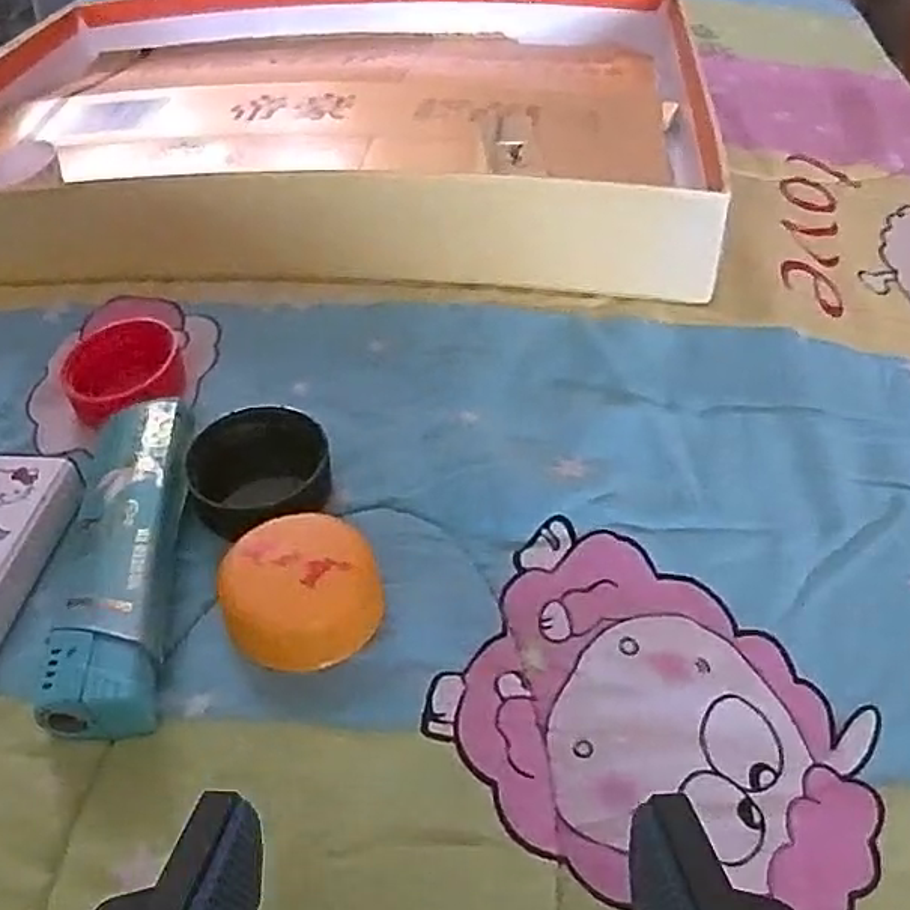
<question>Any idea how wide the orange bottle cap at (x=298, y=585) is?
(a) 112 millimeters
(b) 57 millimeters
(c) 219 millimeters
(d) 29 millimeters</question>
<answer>d</answer>
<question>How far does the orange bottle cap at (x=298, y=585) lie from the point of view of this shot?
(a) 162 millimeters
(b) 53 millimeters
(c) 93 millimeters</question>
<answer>a</answer>
